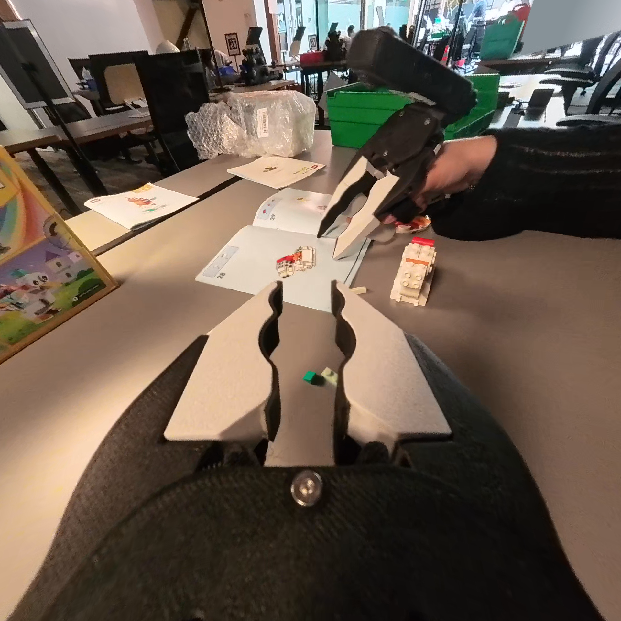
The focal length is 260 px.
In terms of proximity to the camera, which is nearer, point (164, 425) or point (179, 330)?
point (164, 425)

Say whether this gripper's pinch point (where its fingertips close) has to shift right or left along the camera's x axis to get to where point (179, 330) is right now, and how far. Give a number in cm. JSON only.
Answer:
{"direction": "left", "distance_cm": 12.3}

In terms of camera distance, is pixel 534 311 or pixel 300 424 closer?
pixel 300 424

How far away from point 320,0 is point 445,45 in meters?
2.81

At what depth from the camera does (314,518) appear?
0.05 metres

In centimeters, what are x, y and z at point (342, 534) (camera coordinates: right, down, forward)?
(0.5, 3.8, 4.4)

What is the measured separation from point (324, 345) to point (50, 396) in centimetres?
22.0

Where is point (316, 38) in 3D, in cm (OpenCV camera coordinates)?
(11.4, -518.8, 497.2)

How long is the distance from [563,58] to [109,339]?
448.9cm

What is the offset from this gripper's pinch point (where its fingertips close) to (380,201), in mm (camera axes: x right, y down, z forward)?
(69, -93, 106)

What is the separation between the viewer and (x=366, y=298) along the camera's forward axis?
254 mm

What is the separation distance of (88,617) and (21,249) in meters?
0.30

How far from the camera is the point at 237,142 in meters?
0.60

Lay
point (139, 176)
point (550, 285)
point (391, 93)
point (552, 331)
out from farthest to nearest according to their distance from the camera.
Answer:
1. point (139, 176)
2. point (391, 93)
3. point (550, 285)
4. point (552, 331)

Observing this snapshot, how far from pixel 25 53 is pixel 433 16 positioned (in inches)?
224.04

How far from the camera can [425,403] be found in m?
0.07

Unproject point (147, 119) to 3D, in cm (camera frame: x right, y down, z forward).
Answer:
(-114.1, -134.1, 182.6)

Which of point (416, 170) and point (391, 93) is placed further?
point (391, 93)

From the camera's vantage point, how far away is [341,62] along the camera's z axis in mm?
3552

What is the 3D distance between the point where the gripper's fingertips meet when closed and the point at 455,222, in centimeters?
24.8

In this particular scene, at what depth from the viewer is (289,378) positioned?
0.20 metres

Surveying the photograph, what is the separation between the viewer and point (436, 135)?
0.23 meters

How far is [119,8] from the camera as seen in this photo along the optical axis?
15.705ft

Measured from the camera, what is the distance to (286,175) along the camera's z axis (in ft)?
1.67

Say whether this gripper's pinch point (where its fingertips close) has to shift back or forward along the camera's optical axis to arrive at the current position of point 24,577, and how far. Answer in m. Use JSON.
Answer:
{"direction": "back", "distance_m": 0.020}

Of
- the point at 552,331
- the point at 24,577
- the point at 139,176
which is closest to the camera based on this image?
the point at 24,577

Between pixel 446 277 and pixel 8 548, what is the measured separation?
365mm
